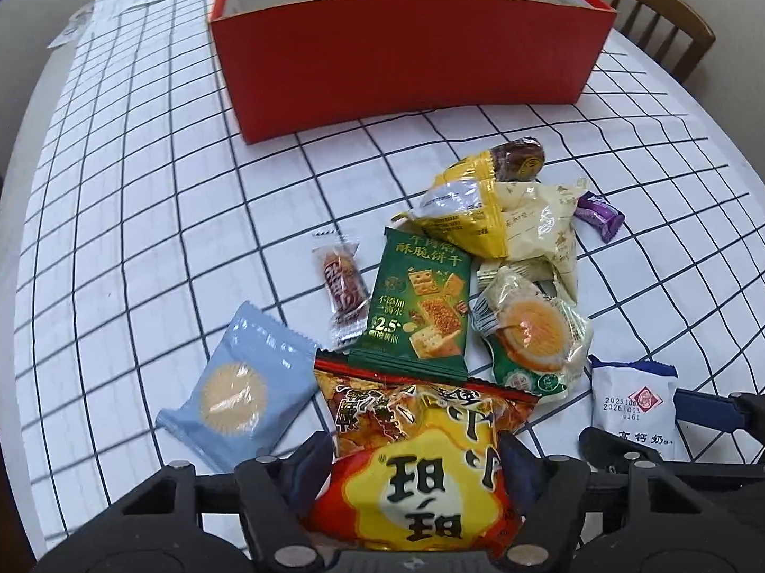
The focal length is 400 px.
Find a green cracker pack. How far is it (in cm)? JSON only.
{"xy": [421, 304], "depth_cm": 19.2}
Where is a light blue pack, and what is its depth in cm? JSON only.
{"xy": [240, 390], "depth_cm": 17.9}
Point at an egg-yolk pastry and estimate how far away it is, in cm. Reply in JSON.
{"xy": [531, 337], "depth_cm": 18.1}
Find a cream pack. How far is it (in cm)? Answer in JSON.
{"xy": [543, 231], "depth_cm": 19.8}
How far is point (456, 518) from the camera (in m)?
0.114
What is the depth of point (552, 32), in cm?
20.4
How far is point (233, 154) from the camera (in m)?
0.244
